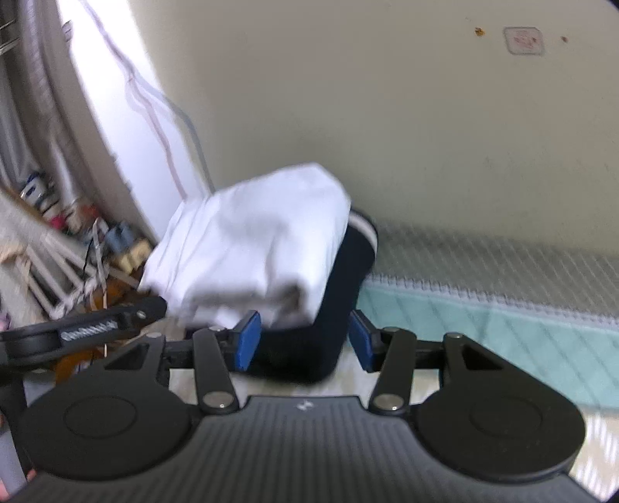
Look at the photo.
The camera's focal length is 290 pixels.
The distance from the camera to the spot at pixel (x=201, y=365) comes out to 2.9 in.
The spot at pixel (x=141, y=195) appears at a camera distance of 19.7 in.
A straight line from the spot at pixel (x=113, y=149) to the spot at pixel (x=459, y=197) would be 23.3 in long.
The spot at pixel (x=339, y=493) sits 1.4 in from the camera.
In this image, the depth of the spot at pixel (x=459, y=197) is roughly 11.8 in.
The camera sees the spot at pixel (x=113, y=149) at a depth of 17.2 in.
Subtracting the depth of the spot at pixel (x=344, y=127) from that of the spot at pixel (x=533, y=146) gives -4.9 in.
